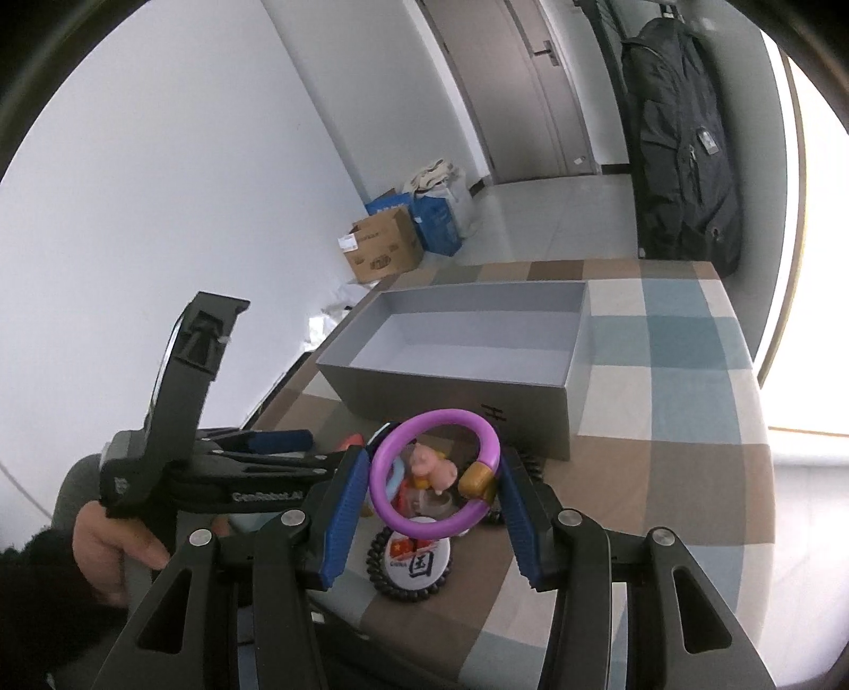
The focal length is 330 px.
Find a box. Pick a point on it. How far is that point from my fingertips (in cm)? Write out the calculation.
Where the fingertips would meet: pixel (435, 459), depth ~ 12.9 cm
Box: pixel (381, 245), depth ~ 116.3 cm
Forward = object depth - fingertip depth = 116.3 - 12.9 = 103.4 cm
Right of the fingertips ~ -19.5 cm
Down from the fingertips ~ -50.3 cm
Total distance = sqrt(forward**2 + right**2 + down**2) = sqrt(103.4**2 + (-19.5)**2 + (-50.3)**2) = 116.6 cm
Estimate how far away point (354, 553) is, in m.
0.177
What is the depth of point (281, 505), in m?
0.135
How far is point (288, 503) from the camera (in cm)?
13.8
